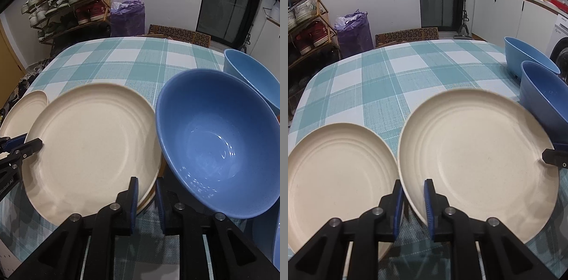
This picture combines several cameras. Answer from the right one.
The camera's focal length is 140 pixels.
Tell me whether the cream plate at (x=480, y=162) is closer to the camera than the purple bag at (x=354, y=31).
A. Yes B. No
A. Yes
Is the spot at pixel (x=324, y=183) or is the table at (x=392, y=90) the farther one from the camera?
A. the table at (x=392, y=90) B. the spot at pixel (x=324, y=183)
A. the table at (x=392, y=90)
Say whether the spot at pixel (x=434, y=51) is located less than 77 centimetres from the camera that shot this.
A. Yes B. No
A. Yes
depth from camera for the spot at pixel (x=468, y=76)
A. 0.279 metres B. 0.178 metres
A. 0.279 metres
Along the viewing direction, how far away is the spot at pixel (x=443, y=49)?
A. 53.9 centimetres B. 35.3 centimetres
B. 35.3 centimetres
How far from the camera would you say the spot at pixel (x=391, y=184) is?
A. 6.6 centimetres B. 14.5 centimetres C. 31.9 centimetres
B. 14.5 centimetres
